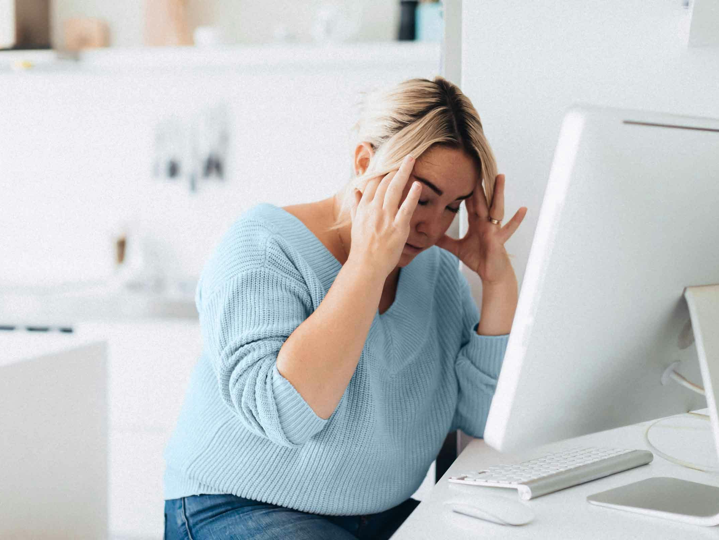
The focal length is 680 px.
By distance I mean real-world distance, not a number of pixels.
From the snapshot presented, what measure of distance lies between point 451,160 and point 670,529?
58cm

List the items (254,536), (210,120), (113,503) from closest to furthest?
1. (254,536)
2. (113,503)
3. (210,120)

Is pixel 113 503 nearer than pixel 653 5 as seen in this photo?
No

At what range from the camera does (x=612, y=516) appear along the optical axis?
74 centimetres

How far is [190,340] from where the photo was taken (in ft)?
7.48

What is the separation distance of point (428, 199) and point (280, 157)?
1.81 meters

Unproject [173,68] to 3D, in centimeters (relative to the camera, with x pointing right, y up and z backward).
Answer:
(-73, 79, -267)

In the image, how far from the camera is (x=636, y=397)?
770 millimetres

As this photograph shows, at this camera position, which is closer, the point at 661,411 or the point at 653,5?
the point at 661,411

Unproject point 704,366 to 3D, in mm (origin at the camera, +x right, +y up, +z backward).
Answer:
(362, -101, -704)

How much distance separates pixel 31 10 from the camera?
2.73 meters

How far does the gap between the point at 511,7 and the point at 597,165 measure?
0.81m

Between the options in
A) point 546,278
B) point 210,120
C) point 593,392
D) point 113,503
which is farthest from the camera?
point 210,120

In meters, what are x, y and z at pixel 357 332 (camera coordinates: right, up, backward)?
(0.00, -0.08, -0.92)

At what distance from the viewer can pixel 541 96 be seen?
4.19 ft

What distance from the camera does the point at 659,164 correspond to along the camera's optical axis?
613 mm

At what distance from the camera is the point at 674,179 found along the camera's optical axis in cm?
63

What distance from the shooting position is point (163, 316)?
7.53 ft

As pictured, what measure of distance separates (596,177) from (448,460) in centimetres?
91

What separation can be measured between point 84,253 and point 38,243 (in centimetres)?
23

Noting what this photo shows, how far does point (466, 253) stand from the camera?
1250mm

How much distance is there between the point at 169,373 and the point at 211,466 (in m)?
1.36
